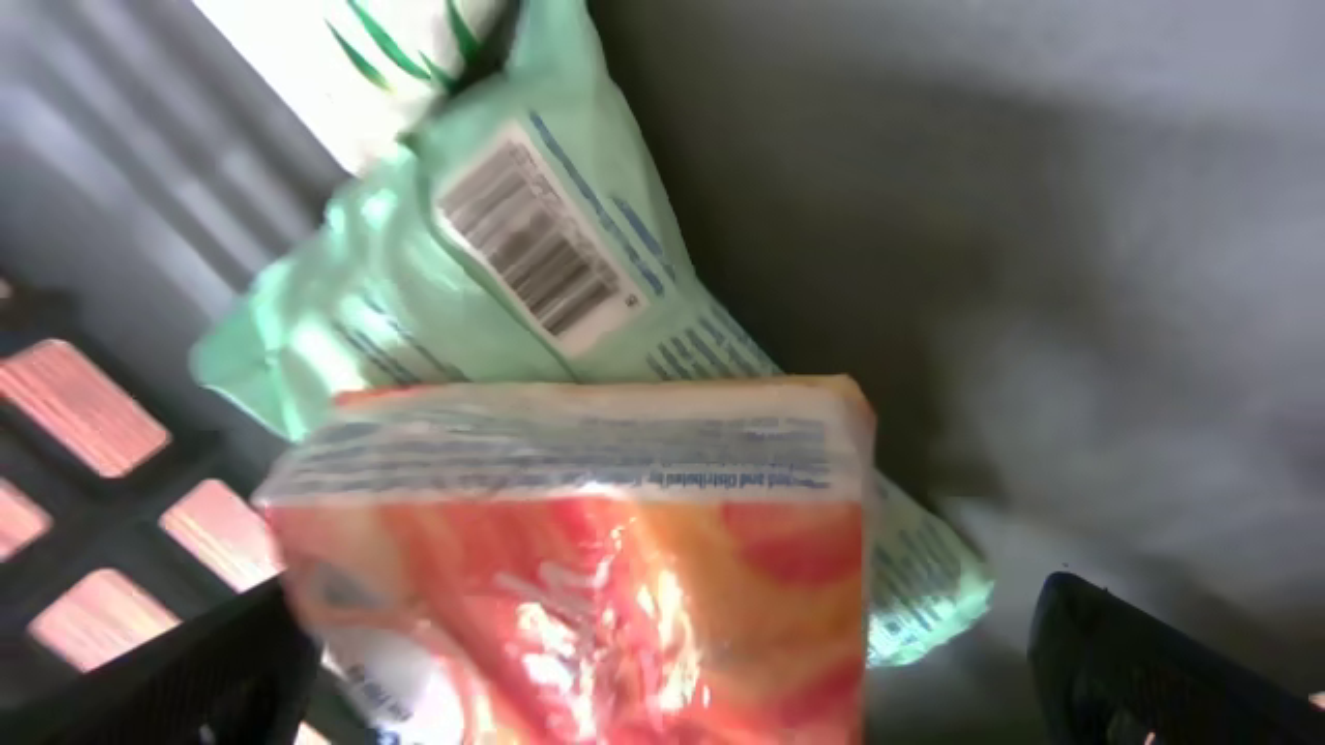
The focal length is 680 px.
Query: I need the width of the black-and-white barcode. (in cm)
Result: 1.2
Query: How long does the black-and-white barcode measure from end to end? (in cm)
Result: 2.4
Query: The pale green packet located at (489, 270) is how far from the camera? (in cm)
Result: 9.1
